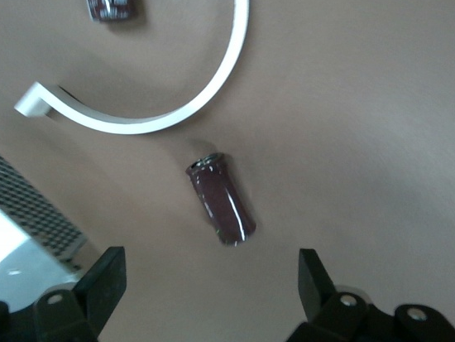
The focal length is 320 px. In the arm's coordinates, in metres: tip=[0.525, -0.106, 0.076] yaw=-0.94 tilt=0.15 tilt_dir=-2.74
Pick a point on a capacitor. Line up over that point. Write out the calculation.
Capacitor: pixel (221, 199)
Spot straight below the gripper: (220, 211)
Offset right in the picture ≈ 0.001 m
Offset up in the picture ≈ 0.010 m
Picture right, in the arm's axes = (cos(yaw), sin(yaw)) = (cos(-0.94), sin(-0.94)) = (0.590, -0.808)
Picture up, in the arm's axes = (-sin(yaw), cos(yaw)) = (0.808, 0.590)
Move = offset right × picture right + offset up × picture up = 0.001 × (0.590, -0.808) + 0.010 × (0.808, 0.590) = (0.009, 0.005) m
Target = tip + move = (0.525, -0.106) + (0.009, 0.005) = (0.534, -0.101) m
Distance to move = √(0.009² + 0.005²) = 0.010 m
Lined up before the move (within 0.02 m)? 0.010 < 0.02, so yes
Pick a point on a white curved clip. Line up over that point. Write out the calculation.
White curved clip: pixel (206, 93)
Spot straight below the gripper: (220, 211)
Offset right in the picture ≈ -0.007 m
Offset up in the picture ≈ 0.084 m
Picture right, in the arm's axes = (cos(yaw), sin(yaw)) = (cos(-0.94), sin(-0.94)) = (0.590, -0.808)
Picture up, in the arm's axes = (-sin(yaw), cos(yaw)) = (0.808, 0.590)
Move = offset right × picture right + offset up × picture up = -0.007 × (0.590, -0.808) + 0.084 × (0.808, 0.590) = (0.064, 0.055) m
Target = tip + move = (0.525, -0.106) + (0.064, 0.055) = (0.589, -0.051) m
Distance to move = √(0.064² + 0.055²) = 0.084 m
Lined up before the move (within 0.02 m)? 0.084 ≥ 0.02, so no
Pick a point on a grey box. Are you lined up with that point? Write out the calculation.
Grey box: pixel (15, 217)
Spot straight below the gripper: (220, 211)
Offset right in the picture ≈ -0.143 m
Offset up in the picture ≈ 0.003 m
Picture right, in the arm's axes = (cos(yaw), sin(yaw)) = (cos(-0.94), sin(-0.94)) = (0.590, -0.808)
Picture up, in the arm's axes = (-sin(yaw), cos(yaw)) = (0.808, 0.590)
Move = offset right × picture right + offset up × picture up = -0.143 × (0.590, -0.808) + 0.003 × (0.808, 0.590) = (-0.082, 0.117) m
Target = tip + move = (0.525, -0.106) + (-0.082, 0.117) = (0.443, 0.011) m
Distance to move = √((-0.082)² + 0.117²) = 0.143 m
Lined up (within 0.02 m)? 0.143 ≥ 0.02, so no
